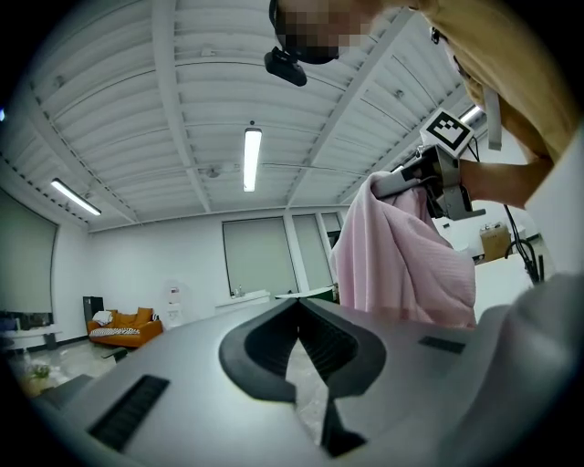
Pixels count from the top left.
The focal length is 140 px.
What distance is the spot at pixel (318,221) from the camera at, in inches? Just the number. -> 154.8
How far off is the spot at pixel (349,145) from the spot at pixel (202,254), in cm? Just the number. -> 361.1
